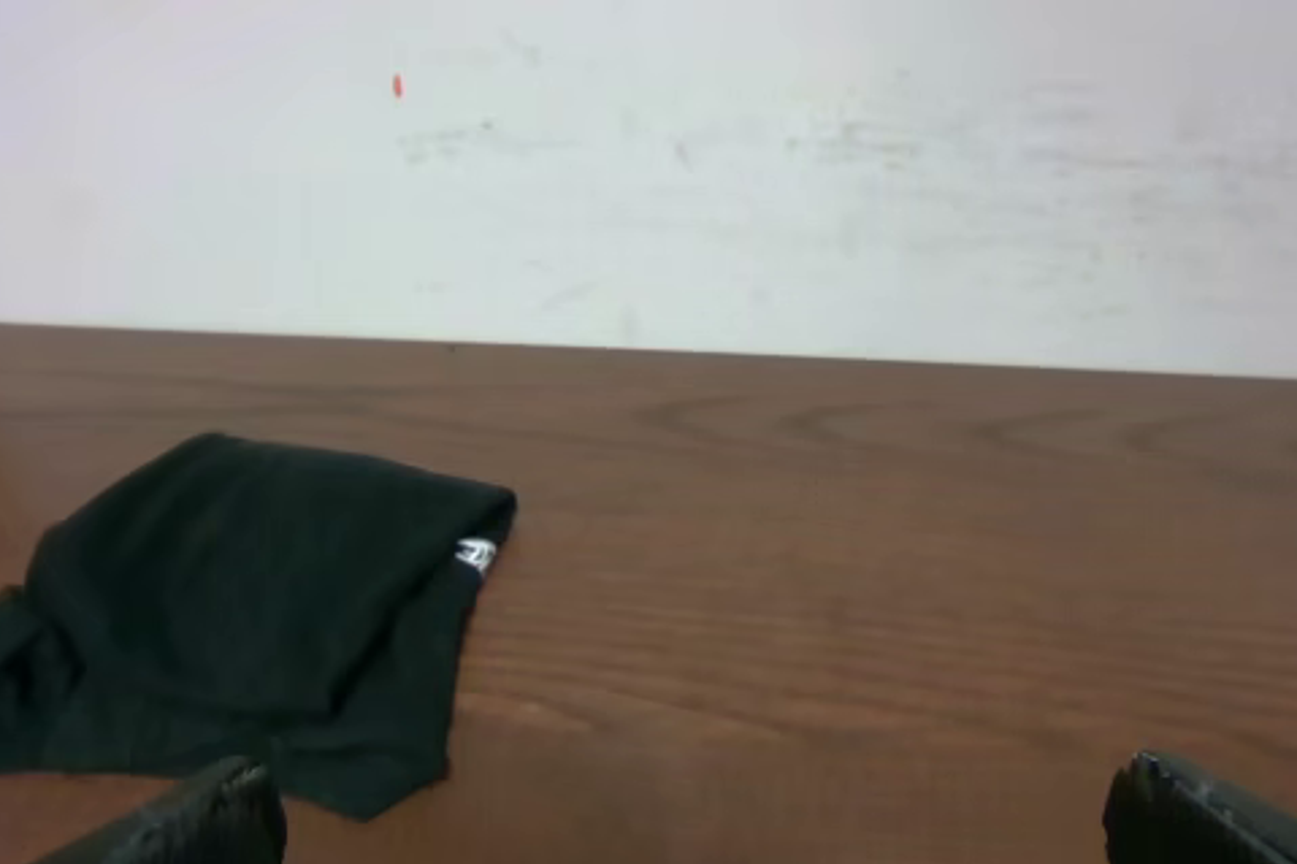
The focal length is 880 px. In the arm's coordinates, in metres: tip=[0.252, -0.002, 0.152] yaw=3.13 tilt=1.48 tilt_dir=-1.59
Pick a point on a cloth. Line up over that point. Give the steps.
Cloth: at (234, 621)
Going straight down, the gripper lands: below the image
Error right in the image ≈ -0.165 m
Error up in the image ≈ 0.186 m
Image right, in the arm's axes = (cos(yaw), sin(yaw)) = (cos(3.13), sin(3.13)) = (-1.000, 0.012)
Image up, in the arm's axes = (-sin(yaw), cos(yaw)) = (-0.012, -1.000)
Move = error right × image right + error up × image up = -0.165 × (-1.000, 0.012) + 0.186 × (-0.012, -1.000) = (0.163, -0.188) m
Target = tip + move = (0.252, -0.002) + (0.163, -0.188) = (0.415, -0.190) m
Length of the move = √(0.163² + (-0.188)²) = 0.249 m
Lined up already (within 0.02 m)? 0.249 ≥ 0.02, so no
